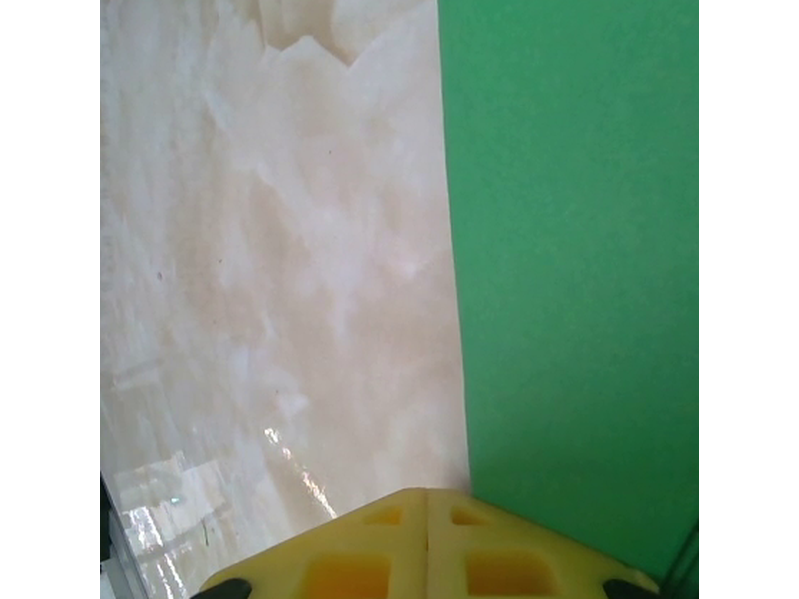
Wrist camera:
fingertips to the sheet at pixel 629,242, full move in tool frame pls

Right 22 mm; up 51 mm; back 9 mm

